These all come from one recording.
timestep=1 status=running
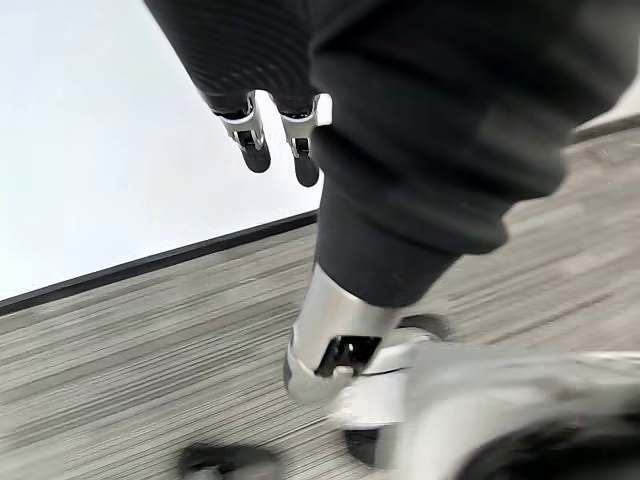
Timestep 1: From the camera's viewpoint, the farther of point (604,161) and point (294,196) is point (604,161).
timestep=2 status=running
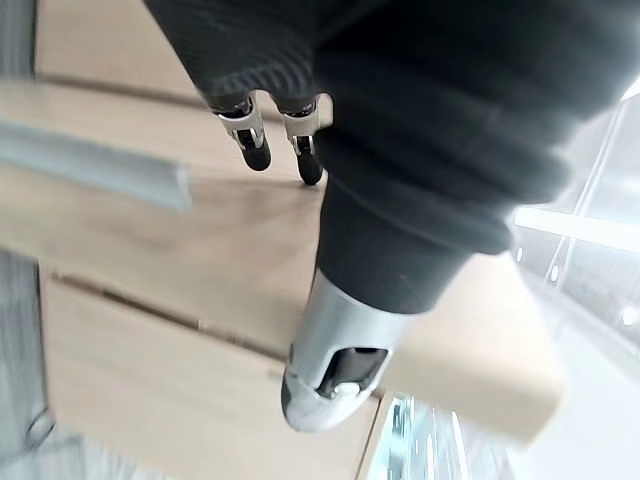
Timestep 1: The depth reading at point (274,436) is 54.0 cm.
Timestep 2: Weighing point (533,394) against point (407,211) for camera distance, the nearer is point (407,211).
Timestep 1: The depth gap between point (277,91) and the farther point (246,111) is 3.0 cm.
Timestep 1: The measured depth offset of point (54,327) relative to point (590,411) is 44.4 cm.
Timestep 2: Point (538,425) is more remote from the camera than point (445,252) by 2.3 cm.
